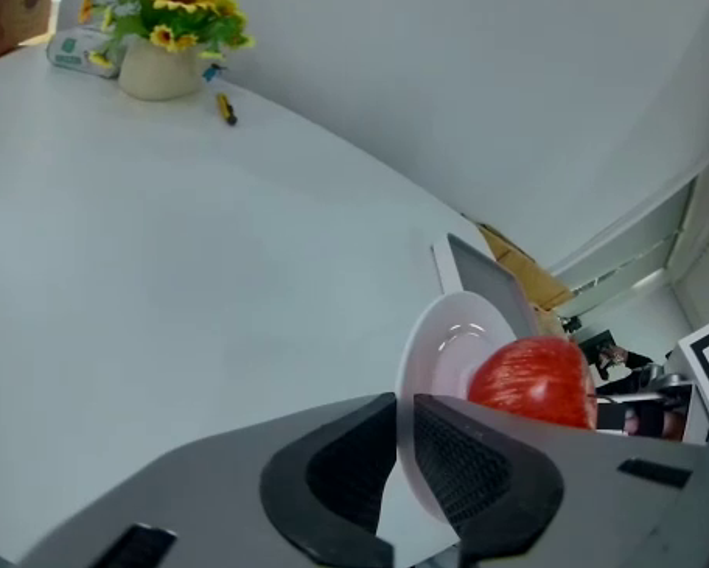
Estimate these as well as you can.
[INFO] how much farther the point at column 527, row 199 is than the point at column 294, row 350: 534 mm
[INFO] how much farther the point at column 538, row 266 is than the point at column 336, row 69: 652 mm
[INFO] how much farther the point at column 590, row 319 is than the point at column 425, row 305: 2720 mm
